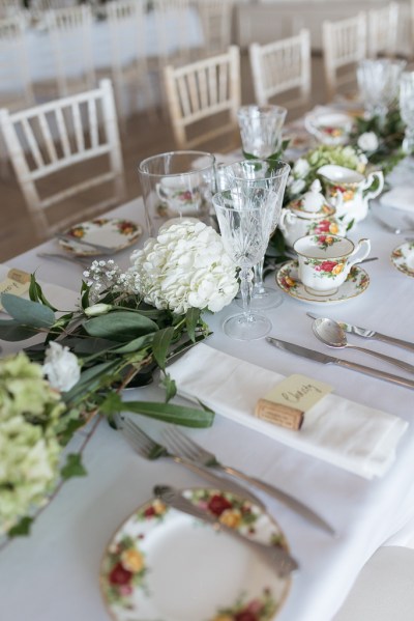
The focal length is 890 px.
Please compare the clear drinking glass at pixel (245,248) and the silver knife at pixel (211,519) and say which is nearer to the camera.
The silver knife.
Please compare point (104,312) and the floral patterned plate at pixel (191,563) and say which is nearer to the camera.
The floral patterned plate at pixel (191,563).
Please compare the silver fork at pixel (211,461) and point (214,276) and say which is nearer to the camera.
The silver fork at pixel (211,461).
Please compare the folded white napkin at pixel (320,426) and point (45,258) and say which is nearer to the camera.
The folded white napkin at pixel (320,426).
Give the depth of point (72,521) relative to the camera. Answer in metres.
0.834 m.
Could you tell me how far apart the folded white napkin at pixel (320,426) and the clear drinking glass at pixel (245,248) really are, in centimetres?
24.0 cm.
